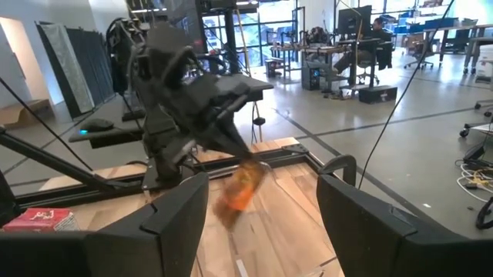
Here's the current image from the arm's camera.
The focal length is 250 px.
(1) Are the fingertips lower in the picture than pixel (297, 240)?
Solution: no
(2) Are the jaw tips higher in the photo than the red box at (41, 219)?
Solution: yes
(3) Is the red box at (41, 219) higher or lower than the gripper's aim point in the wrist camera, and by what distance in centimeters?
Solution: 17.3 centimetres down
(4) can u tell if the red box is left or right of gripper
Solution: left
